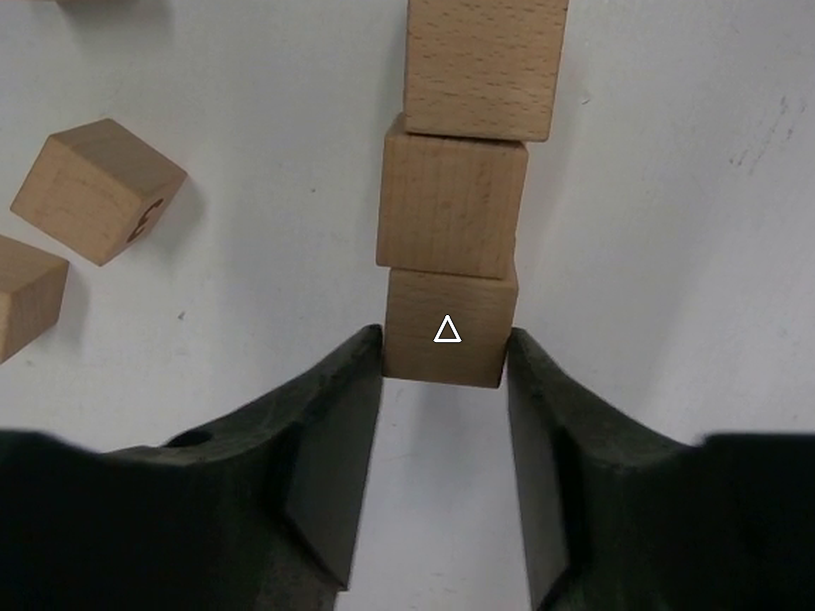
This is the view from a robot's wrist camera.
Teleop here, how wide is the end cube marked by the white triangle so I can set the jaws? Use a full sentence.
A grasp on the end cube marked by the white triangle requires a jaw opening of about 2.9 cm.

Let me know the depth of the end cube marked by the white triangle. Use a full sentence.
Judging by eye, the end cube marked by the white triangle is 13.1 cm from the camera.

